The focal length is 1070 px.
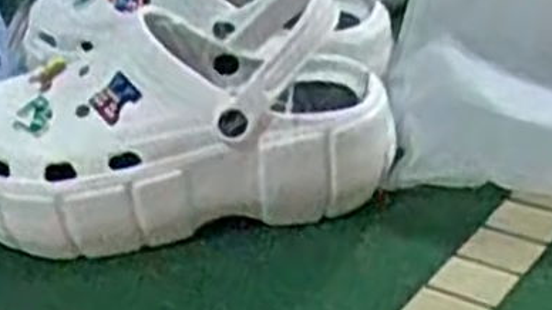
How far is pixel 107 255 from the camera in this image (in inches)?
24.88

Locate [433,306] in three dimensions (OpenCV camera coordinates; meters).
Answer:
(0.081, 0.079, 0.565)

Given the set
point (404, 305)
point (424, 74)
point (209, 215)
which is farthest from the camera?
point (424, 74)

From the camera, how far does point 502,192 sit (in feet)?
2.080

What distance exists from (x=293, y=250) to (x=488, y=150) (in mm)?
128

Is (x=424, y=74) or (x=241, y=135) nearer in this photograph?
(x=241, y=135)

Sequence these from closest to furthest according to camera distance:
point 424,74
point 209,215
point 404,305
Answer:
point 404,305, point 209,215, point 424,74

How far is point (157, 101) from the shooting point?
606 mm

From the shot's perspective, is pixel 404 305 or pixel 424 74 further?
pixel 424 74

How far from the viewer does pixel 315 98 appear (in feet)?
2.194

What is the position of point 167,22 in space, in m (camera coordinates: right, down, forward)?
(-0.066, -0.081, 0.642)

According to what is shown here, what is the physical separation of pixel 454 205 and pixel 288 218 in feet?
0.320

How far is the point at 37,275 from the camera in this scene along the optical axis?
626 mm

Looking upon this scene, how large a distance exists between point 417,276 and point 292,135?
0.104 metres

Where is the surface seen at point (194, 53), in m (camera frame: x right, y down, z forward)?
(-0.049, -0.061, 0.635)

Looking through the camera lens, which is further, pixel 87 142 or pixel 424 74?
pixel 424 74

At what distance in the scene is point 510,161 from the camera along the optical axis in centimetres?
63.0

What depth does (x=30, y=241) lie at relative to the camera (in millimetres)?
633

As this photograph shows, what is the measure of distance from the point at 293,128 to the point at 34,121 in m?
0.153

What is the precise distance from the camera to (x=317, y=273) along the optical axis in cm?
60.6

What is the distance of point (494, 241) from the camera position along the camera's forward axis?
61.8 centimetres

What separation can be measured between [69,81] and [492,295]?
10.68 inches

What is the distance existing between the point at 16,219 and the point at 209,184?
0.389 feet
